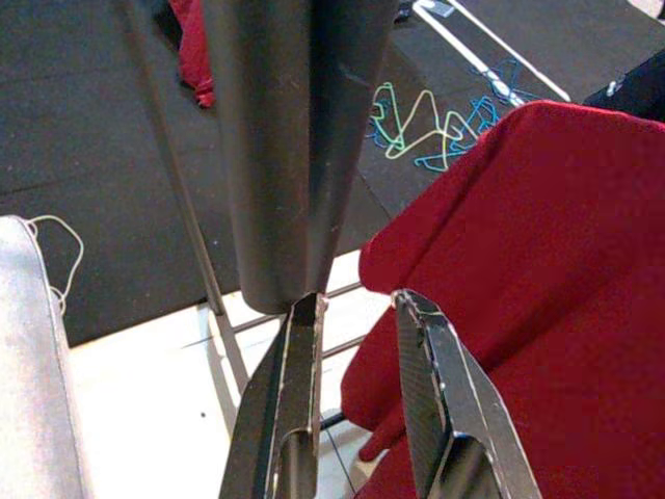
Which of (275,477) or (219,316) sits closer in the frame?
(275,477)

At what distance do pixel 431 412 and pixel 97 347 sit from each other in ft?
2.98

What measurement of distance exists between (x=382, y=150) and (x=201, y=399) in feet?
2.75

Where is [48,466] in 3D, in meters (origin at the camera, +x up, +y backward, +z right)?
(-0.220, -0.428, -0.288)

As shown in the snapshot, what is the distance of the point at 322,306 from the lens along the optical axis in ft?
0.34

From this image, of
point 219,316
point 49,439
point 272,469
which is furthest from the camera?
point 219,316

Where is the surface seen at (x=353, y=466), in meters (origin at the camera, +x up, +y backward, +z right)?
(-0.394, -0.765, 0.034)

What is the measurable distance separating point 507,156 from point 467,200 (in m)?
0.05

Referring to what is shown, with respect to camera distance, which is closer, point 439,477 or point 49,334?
point 439,477

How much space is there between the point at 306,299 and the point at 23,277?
597 millimetres

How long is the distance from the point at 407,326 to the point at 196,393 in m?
0.79

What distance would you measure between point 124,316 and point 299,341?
906 millimetres

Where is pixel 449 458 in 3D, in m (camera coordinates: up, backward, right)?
(-0.035, -0.069, 0.019)

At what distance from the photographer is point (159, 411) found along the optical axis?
76.8cm

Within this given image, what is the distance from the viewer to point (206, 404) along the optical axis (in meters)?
0.79

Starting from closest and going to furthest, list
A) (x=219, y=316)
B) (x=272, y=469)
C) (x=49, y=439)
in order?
(x=272, y=469) < (x=49, y=439) < (x=219, y=316)

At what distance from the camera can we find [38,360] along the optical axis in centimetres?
49.2

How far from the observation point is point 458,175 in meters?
0.36

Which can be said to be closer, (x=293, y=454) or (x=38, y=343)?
(x=293, y=454)

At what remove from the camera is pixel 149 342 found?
842 millimetres

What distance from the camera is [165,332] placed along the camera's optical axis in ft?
2.82

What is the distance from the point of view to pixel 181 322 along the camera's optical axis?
876 millimetres

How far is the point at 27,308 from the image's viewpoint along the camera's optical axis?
1.716 ft
